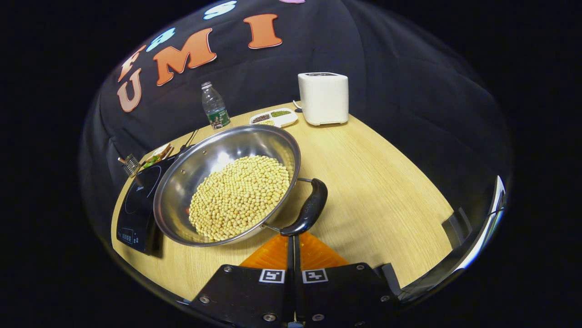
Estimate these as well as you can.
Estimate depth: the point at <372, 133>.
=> 32.0 cm
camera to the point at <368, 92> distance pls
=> 59.5 cm
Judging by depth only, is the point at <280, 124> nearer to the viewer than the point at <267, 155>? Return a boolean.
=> False
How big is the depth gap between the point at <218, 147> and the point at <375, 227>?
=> 12.9 cm
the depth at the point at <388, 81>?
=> 46.7 cm
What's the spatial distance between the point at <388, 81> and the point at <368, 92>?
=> 14.3 cm
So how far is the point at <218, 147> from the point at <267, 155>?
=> 11.3 cm
